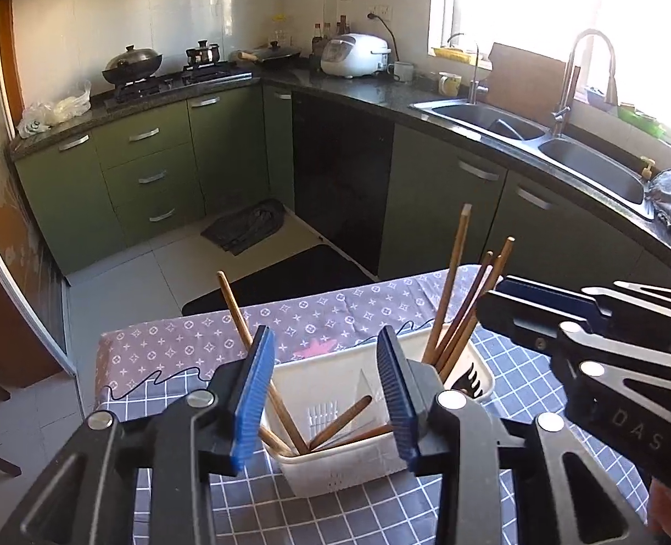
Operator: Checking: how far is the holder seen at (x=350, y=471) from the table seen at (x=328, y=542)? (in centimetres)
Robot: 10cm.
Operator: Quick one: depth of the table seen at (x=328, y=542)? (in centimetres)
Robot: 23cm.
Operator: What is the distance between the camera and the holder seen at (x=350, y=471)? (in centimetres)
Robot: 21cm.
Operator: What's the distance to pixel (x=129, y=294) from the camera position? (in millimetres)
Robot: 1400mm.
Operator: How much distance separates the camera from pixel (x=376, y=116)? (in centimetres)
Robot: 102cm.
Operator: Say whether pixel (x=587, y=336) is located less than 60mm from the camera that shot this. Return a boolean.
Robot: False
